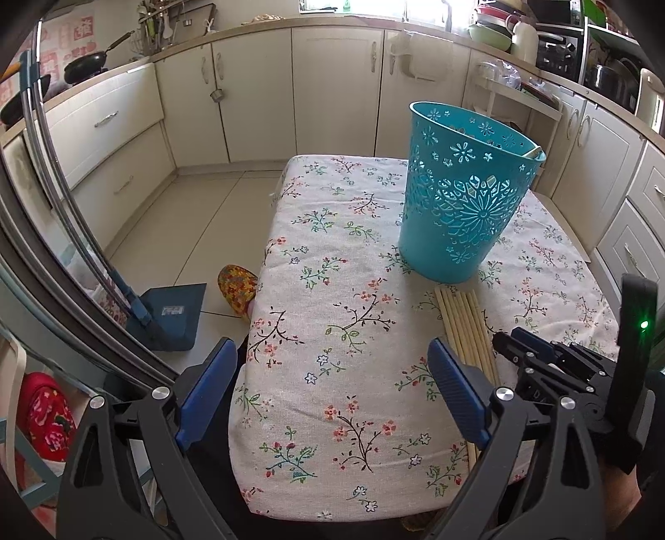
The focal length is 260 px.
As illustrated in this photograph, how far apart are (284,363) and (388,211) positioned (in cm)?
23.5

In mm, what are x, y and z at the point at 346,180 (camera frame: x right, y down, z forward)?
(23, -136, 373)

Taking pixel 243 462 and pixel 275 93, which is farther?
pixel 275 93

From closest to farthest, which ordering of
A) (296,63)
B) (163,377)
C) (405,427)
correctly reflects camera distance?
(405,427)
(163,377)
(296,63)

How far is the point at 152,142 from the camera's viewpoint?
94.4cm

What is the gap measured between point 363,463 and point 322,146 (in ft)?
3.929

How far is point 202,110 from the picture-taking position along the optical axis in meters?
0.945

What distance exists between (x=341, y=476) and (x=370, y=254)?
0.214m

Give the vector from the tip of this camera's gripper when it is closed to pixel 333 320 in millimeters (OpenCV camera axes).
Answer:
(3, 9, 91)

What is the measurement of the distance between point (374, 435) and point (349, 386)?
0.143ft

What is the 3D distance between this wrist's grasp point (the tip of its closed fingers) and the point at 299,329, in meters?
0.088

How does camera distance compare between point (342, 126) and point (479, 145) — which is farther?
point (342, 126)

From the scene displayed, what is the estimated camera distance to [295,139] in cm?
108.2

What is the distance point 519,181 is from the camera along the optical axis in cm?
14.4

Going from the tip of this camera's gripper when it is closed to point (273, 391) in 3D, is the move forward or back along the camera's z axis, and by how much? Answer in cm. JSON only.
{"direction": "forward", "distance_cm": 4.3}

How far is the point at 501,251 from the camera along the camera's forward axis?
286mm

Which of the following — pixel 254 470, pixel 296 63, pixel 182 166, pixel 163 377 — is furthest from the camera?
pixel 182 166

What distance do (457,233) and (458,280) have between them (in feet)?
0.231

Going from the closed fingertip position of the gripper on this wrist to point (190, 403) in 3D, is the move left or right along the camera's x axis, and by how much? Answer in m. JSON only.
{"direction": "left", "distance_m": 0.045}

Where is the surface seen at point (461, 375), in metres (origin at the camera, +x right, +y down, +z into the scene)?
(0.048, 0.039, 0.080)

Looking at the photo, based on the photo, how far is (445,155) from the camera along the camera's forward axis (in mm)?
158

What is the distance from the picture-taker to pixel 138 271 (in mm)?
802

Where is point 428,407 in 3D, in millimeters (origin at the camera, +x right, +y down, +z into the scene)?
(76, 107, 168)

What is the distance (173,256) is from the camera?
0.853 metres

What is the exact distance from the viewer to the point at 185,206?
41.76 inches

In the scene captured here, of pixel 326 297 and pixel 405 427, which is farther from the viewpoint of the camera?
pixel 326 297

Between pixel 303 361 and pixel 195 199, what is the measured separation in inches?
46.61
